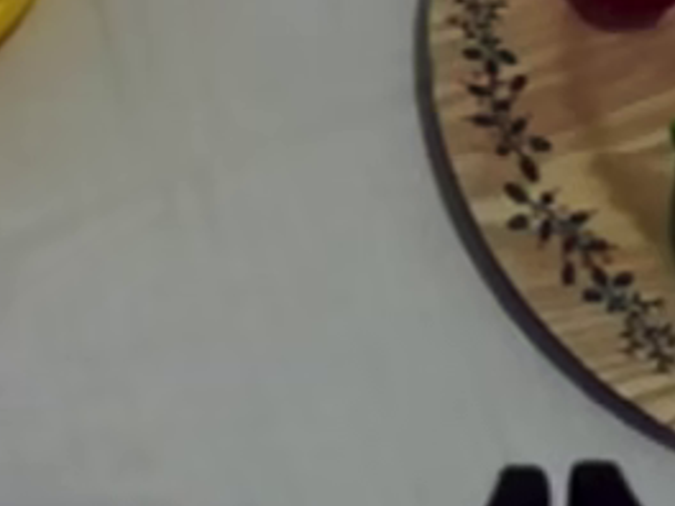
**Question:** Can you see the wooden board? (yes/no)
**Answer:** Yes.

